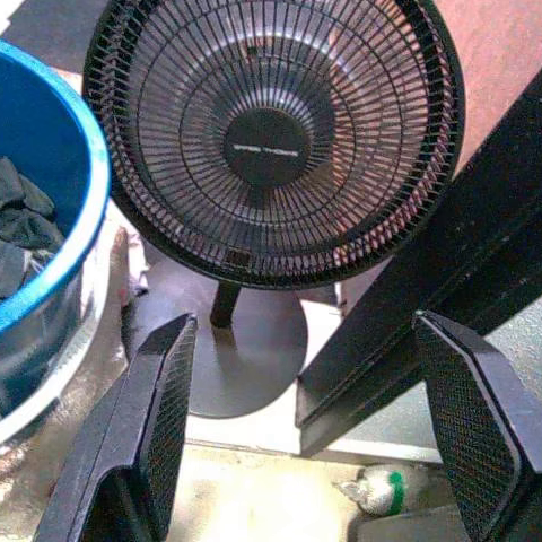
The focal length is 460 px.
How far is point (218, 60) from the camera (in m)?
0.382
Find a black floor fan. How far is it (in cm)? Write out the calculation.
Pixel: (285, 132)
Opposite edges: (120, 208), (433, 208)
Size in the image = 433 - 120 = 313 px
True size: about 30.5 cm
Distance = focal length * true size / size in the image = 460 * 30.5 / 313 = 44.8 cm
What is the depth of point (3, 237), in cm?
39.3
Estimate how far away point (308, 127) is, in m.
0.407
